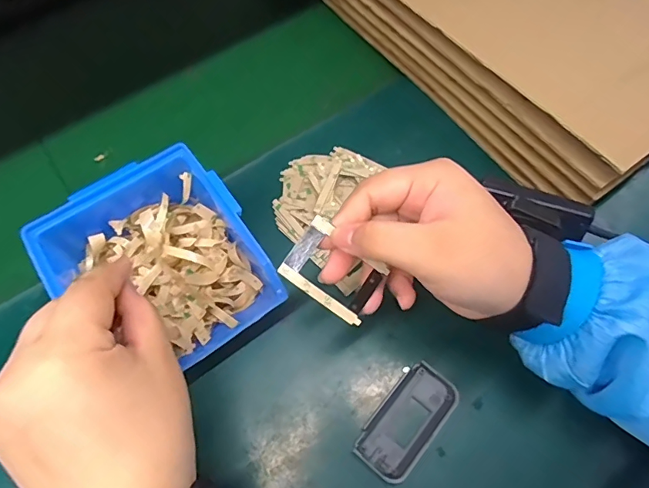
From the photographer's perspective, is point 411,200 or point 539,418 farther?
point 539,418

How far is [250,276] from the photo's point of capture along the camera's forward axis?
333 millimetres

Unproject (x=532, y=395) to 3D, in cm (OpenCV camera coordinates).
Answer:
(14.3, 10.4, 32.0)

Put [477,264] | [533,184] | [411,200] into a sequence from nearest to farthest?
1. [477,264]
2. [411,200]
3. [533,184]

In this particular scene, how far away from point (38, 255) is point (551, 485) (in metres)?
0.36

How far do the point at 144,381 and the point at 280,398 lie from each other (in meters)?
0.13

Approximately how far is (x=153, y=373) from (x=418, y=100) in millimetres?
327

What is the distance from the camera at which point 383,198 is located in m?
0.26

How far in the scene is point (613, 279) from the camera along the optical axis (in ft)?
0.83

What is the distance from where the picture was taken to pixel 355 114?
41.4 centimetres

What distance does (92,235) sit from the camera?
0.34 meters

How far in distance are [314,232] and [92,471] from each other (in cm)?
15.3

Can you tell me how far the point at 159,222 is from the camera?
344 millimetres

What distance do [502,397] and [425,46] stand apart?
28.6cm

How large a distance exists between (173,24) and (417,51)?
0.29m

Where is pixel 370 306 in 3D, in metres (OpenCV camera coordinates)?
(0.026, 0.036, 0.269)

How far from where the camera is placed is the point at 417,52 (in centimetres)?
41.0

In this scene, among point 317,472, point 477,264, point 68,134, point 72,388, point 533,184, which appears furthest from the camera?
point 68,134

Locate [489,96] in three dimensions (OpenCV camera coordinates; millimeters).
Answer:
(130, -116, 367)

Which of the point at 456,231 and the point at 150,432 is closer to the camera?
the point at 150,432

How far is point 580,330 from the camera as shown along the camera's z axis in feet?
0.83

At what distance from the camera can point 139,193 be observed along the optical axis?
0.34 meters
